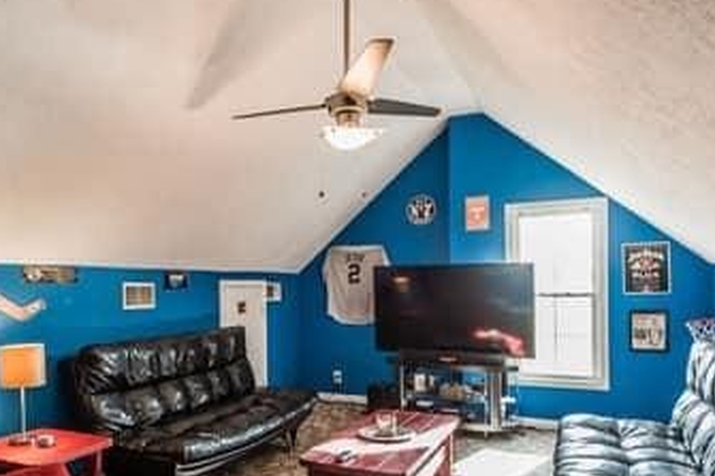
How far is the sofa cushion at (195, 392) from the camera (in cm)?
497.7
